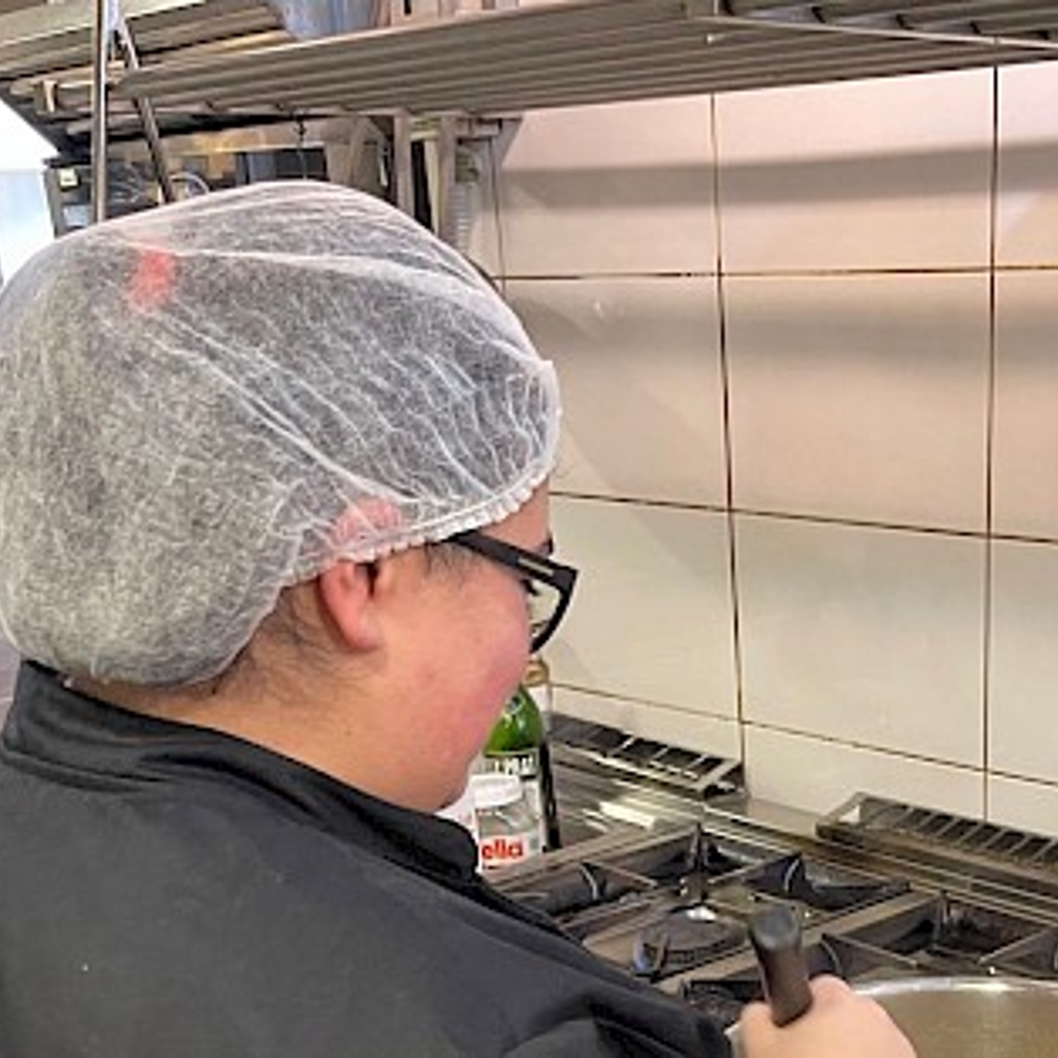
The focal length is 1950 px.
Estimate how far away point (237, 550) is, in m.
0.905
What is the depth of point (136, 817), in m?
0.913
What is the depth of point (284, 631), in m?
0.941
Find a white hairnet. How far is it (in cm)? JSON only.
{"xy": [227, 426], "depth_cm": 89.8}
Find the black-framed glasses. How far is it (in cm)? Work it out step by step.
Position in the image: (534, 581)
Edges: (476, 530), (564, 614)
Size in pixels = √((564 - 476)² + (614 - 530)²) = 122 px
Actual size ≈ 6.2 cm
Distance = focal length · actual size / size in pixels = 1950 · 6.2 / 122 = 99.1 cm
